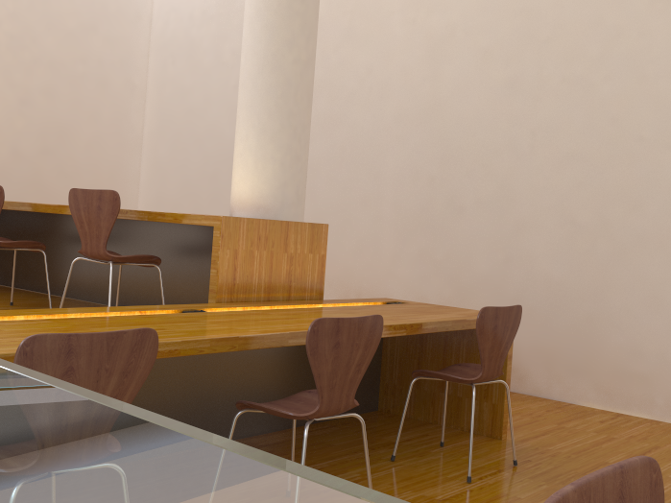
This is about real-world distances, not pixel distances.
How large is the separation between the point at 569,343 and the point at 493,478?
6.67 feet

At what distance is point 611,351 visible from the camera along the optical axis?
5.22 meters

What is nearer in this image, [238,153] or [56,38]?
[238,153]

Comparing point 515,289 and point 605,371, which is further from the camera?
point 515,289

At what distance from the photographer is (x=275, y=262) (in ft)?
13.1

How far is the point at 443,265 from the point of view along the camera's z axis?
5918mm

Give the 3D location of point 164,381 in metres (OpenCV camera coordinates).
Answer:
(-0.69, 0.52, 3.42)

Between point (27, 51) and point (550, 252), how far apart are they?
446cm

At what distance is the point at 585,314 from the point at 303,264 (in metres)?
2.07

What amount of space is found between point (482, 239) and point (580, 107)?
1050 mm

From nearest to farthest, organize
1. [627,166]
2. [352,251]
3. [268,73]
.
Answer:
1. [268,73]
2. [627,166]
3. [352,251]

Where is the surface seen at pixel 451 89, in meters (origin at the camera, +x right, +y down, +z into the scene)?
(0.80, -1.12, 5.90)

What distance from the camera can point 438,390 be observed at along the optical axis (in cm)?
444

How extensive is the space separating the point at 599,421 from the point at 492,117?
6.76 ft

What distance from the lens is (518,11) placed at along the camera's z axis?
5614mm

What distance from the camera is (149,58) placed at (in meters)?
7.86

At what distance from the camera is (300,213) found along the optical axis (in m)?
4.78

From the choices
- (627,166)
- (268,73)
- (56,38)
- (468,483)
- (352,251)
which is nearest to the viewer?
(468,483)

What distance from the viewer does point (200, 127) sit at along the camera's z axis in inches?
292

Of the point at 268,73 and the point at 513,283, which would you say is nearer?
the point at 268,73

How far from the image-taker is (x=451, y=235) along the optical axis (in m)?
5.88

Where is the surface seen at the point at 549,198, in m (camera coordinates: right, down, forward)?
(1.35, -0.34, 5.47)

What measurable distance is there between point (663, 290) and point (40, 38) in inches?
203
